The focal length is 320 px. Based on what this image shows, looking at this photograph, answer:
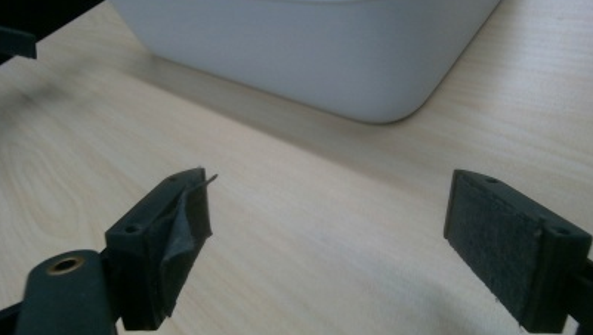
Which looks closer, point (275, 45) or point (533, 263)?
point (533, 263)

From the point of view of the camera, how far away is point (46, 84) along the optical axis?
1.234 feet

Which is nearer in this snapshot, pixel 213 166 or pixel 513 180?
pixel 513 180

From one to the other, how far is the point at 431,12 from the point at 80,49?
444 mm

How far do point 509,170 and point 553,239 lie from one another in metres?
0.105

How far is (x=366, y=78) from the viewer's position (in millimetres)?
171

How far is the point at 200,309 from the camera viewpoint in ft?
0.512

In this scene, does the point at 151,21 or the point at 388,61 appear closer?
the point at 388,61

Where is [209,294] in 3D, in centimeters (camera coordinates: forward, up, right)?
(15.9, -6.3, -4.3)

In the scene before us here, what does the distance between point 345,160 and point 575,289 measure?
0.419ft

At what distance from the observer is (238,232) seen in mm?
176

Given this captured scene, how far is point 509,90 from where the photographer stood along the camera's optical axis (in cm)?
18.1

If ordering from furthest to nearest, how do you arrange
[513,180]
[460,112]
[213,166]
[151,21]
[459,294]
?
1. [151,21]
2. [213,166]
3. [460,112]
4. [513,180]
5. [459,294]

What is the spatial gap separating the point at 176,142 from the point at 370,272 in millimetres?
168

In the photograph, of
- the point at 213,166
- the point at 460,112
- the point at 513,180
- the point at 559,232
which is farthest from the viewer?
the point at 213,166

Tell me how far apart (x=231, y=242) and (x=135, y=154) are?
0.125m

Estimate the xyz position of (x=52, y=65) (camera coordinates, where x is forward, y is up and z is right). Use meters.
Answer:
(0.406, 0.130, -0.312)

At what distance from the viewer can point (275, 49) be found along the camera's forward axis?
19.6 centimetres

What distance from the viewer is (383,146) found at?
0.182 meters

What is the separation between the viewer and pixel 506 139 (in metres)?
0.163

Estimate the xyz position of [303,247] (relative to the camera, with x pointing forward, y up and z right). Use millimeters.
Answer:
(160, -40, 4)

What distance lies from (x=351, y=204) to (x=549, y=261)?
0.346 ft

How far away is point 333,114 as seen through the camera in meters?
0.210
